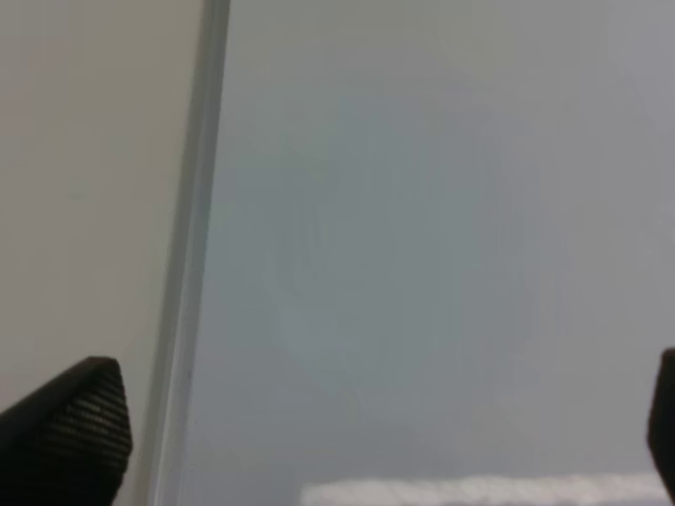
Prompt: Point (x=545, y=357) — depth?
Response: Point (x=545, y=357) sits 0.367 metres from the camera.

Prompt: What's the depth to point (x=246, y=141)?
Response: Along the camera's viewing axis, point (x=246, y=141) is 0.445 metres out.

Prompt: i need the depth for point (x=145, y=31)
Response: Point (x=145, y=31) appears at a camera distance of 0.490 metres.

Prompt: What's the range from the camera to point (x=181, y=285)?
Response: Looking through the camera, point (x=181, y=285) is about 0.392 metres away.

